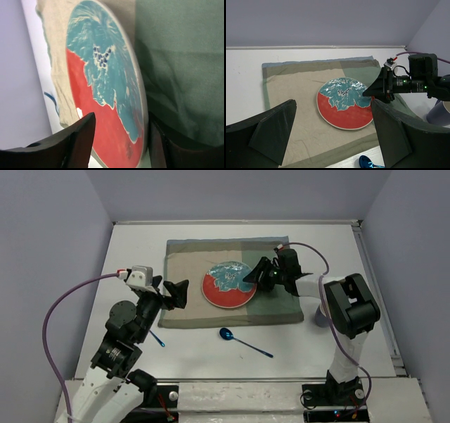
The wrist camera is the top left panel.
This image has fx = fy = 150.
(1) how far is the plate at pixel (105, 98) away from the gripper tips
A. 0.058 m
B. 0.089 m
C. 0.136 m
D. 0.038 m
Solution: A
